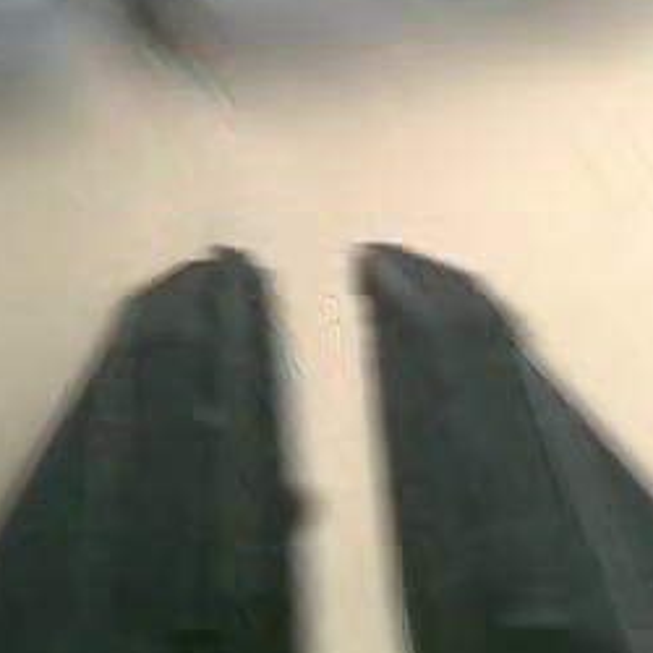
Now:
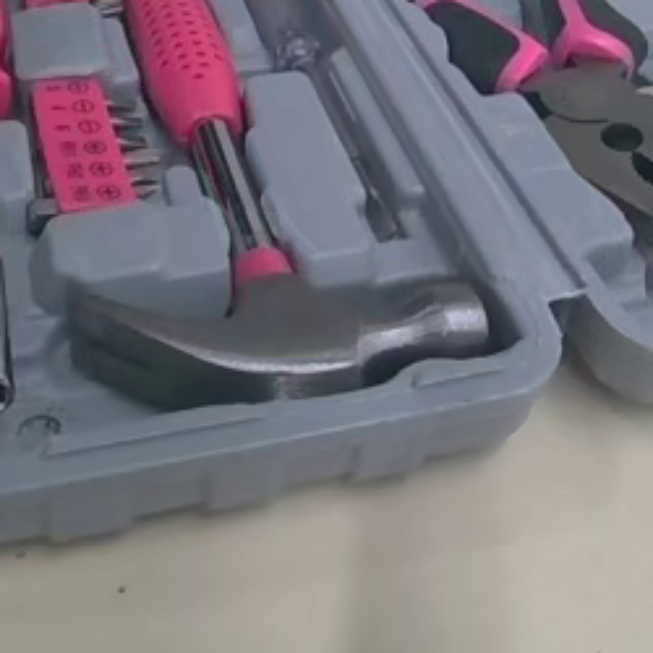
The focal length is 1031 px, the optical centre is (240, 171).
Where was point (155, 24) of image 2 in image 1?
out of view
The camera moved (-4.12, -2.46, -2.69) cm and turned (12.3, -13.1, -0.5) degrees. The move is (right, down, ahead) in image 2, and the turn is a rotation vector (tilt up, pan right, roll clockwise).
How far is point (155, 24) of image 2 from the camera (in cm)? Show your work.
In image 1: out of view, so can't triangulate
Estimated depth: about 25.2 cm
